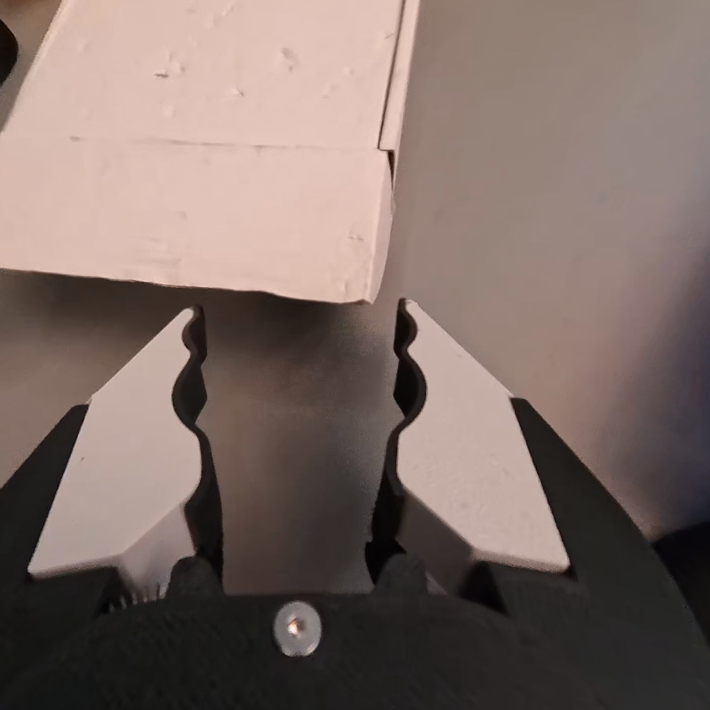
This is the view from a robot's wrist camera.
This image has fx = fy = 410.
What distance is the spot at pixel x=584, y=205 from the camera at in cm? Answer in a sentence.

That's 19.0 cm.

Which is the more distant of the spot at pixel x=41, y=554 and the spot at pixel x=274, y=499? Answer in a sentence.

I'd go with the spot at pixel x=274, y=499.

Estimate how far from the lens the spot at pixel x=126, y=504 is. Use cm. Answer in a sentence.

That's 6.6 cm.

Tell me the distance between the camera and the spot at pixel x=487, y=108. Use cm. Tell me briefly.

Estimated at 20.8 cm.

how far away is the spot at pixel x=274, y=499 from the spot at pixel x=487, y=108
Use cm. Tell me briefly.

approx 20.6 cm

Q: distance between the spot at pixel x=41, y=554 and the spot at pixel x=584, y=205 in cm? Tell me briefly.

21.7 cm or so.

